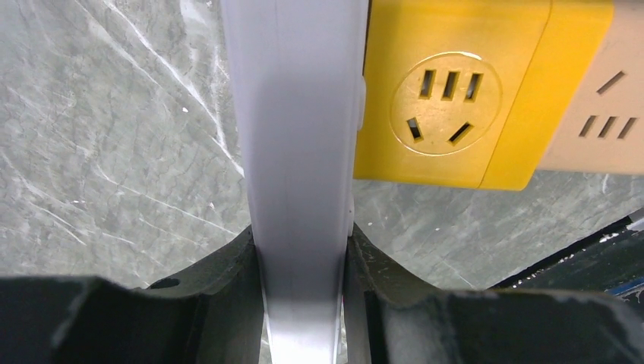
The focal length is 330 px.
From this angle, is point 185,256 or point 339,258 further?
point 185,256

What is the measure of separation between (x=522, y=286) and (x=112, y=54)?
0.299 m

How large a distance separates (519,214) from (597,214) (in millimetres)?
49

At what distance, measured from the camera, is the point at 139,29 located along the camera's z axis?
0.142 metres

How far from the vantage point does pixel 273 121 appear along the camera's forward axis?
7.6 cm

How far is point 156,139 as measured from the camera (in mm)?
174

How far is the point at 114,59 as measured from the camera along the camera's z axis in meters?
0.149

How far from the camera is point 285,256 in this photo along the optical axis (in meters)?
0.102

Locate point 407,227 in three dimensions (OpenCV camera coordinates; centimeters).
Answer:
(5.6, 2.8, 21.1)

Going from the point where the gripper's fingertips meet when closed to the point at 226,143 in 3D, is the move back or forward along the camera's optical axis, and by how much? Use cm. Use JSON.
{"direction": "forward", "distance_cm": 2.7}

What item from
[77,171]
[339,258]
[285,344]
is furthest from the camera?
[77,171]

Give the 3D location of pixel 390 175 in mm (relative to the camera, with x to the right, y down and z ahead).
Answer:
(23, -3, 109)

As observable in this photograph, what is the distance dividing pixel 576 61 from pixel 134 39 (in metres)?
0.164

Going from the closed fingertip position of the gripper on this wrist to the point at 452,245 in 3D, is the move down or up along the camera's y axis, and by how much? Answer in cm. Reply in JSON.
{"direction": "down", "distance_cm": 2.4}

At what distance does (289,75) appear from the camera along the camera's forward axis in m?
0.070

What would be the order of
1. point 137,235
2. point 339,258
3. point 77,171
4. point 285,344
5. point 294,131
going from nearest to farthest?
point 294,131 < point 339,258 < point 285,344 < point 77,171 < point 137,235

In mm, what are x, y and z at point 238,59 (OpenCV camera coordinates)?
(-17, -26, 68)

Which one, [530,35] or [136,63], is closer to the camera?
[530,35]

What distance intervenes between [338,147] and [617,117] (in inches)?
3.70

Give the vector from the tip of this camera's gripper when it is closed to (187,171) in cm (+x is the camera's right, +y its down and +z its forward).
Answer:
(-7.0, -2.5, 3.7)

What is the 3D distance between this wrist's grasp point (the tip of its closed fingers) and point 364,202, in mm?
60

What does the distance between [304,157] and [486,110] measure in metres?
0.055

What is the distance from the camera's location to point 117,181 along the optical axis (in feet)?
0.626

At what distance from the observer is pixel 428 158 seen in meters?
0.104

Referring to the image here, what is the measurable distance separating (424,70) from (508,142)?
0.037m

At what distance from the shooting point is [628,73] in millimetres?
94

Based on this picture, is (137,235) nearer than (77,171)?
No
